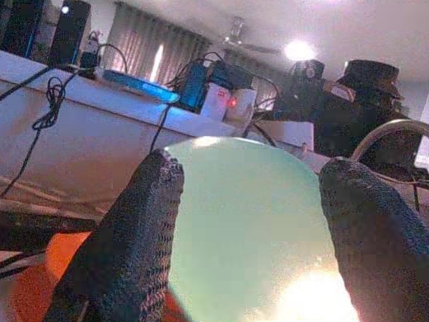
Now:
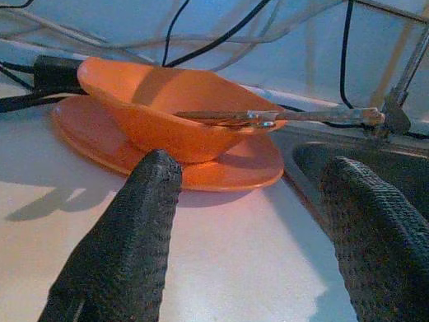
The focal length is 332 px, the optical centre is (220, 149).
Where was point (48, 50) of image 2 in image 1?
[7, 204]
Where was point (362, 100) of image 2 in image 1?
hidden
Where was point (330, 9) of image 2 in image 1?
hidden
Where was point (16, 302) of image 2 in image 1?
out of view
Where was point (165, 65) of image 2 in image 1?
hidden
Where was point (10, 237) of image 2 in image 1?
out of view
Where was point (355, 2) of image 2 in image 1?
hidden
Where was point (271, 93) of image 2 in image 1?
hidden
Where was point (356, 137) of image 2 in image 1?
hidden
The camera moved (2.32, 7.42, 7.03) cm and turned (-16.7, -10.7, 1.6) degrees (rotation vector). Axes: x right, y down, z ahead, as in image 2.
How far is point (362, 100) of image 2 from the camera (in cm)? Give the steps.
Match in image 1: hidden, so can't triangulate
Estimated depth ≈ 58.4 cm
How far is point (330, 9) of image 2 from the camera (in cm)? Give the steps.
Match in image 1: hidden, so can't triangulate
Estimated depth ≈ 49.5 cm
